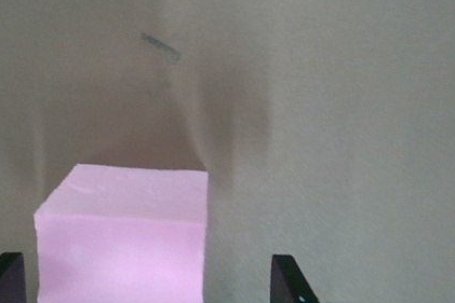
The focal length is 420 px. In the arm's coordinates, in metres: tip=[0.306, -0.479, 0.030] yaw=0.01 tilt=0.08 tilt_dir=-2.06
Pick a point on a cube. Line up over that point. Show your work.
Cube: pixel (122, 278)
Where the gripper would land: (147, 279)
Gap right in the picture ~ -0.006 m
Gap up in the picture ~ 0.010 m
Picture right, in the arm's axes = (cos(yaw), sin(yaw)) = (cos(0.01), sin(0.01)) = (1.000, 0.010)
Picture up, in the arm's axes = (-sin(yaw), cos(yaw)) = (-0.010, 1.000)
Move = gap right * picture right + gap up * picture up = -0.006 * (1.000, 0.010) + 0.010 * (-0.010, 1.000) = (-0.006, 0.010) m
Target = tip + move = (0.306, -0.479) + (-0.006, 0.010) = (0.300, -0.469) m
Distance to move = sqrt((-0.006)**2 + 0.010**2) = 0.012 m
Lined up already (within 0.02 m)? 0.012 < 0.02, so yes
